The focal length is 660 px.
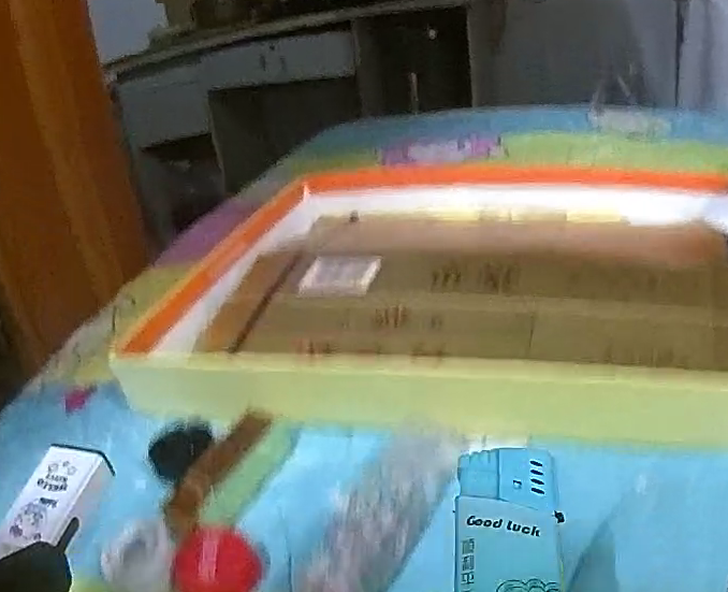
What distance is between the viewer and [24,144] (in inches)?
15.23

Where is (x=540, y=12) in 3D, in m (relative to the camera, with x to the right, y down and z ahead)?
(0.530, -0.981, 2.052)

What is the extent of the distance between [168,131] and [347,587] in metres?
2.144

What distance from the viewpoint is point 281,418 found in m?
0.279

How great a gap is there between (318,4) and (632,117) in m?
1.449

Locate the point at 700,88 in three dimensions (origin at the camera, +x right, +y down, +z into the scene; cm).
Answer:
(77.6, -54.8, 142.7)

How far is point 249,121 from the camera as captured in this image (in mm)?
2133

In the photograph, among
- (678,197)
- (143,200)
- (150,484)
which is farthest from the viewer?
(143,200)

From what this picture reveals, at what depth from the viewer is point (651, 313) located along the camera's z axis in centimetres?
29.3

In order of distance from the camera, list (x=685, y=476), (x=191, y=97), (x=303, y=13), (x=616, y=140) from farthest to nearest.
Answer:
(x=191, y=97) → (x=303, y=13) → (x=616, y=140) → (x=685, y=476)

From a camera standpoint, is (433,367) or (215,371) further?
(215,371)

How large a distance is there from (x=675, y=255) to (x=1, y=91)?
1.377 feet

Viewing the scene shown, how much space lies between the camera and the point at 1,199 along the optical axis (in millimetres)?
376

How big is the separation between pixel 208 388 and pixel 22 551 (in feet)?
0.457

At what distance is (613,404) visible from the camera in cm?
21.8

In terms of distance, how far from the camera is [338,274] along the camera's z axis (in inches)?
14.96

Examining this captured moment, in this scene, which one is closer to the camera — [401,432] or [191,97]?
[401,432]

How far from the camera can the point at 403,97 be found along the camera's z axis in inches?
76.40

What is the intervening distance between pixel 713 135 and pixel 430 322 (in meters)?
0.434

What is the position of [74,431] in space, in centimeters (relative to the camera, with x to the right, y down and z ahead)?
(-15.1, 6.0, 31.4)

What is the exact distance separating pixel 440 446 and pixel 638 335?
11.8cm

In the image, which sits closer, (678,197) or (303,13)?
(678,197)

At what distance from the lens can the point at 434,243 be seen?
0.397m
